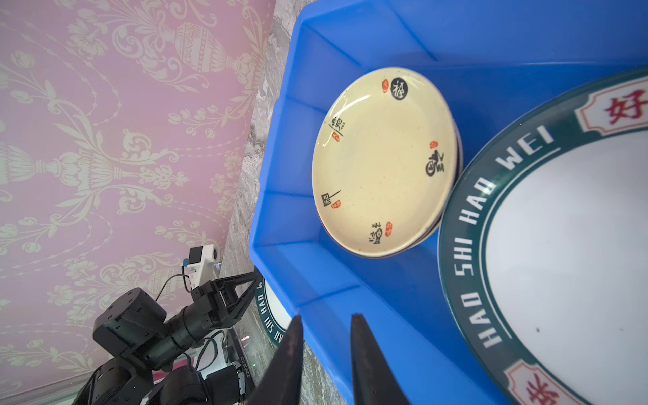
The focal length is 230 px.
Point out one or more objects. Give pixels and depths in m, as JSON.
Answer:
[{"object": "bin", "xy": [350, 42], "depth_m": 0.218}, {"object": "cream plate", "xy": [382, 161], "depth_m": 0.214}]

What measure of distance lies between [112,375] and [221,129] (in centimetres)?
46.6

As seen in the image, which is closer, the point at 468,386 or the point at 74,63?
the point at 468,386

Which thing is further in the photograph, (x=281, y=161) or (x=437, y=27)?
(x=281, y=161)

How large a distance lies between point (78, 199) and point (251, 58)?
45.7 cm

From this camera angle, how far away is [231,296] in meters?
0.392

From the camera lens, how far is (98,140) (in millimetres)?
442

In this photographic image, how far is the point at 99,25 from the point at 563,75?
0.625 meters

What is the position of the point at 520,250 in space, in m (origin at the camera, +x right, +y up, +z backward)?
(0.123, -0.031, -0.144)

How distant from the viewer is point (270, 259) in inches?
9.77

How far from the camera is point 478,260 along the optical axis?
0.156 metres

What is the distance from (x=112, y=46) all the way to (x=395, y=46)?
19.93 inches

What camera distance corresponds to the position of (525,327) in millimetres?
137

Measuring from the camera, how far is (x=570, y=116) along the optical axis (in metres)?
0.125

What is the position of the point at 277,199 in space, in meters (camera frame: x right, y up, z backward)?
(-0.054, -0.002, -0.258)

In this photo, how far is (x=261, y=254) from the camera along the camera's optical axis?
0.252 meters

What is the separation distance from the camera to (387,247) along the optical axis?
0.189m

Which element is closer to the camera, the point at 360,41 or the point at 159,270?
the point at 360,41
